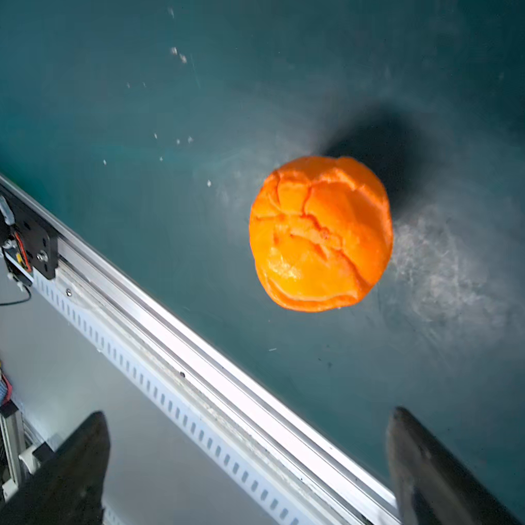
side-to-side offset of the orange from fingertips
right by 3.3 centimetres

Ignoring left-right and up-down, how far ahead of the fingers along the tool axis is the orange?
around 7.5 centimetres

In the camera on the hand, the orange is how much up or down from the gripper center line?
up by 3.0 centimetres

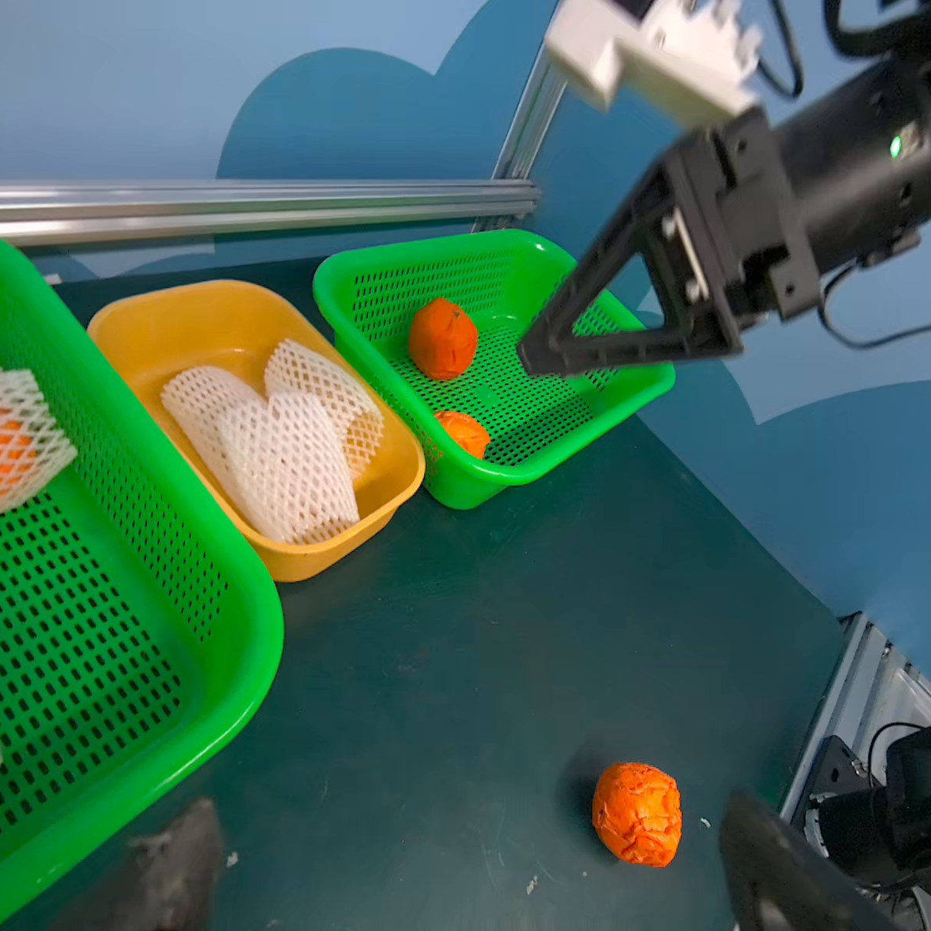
side-to-side offset of the orange @ column 638, row 800 from fingertips
right by 11.0 centimetres

Ignoring left-right and up-down, how far ahead of the fingers along the tool axis is the orange @ column 638, row 800?
around 16.1 centimetres

In the camera on the hand, the orange @ column 638, row 800 is how much up or down from the gripper center line?
down by 23.7 centimetres

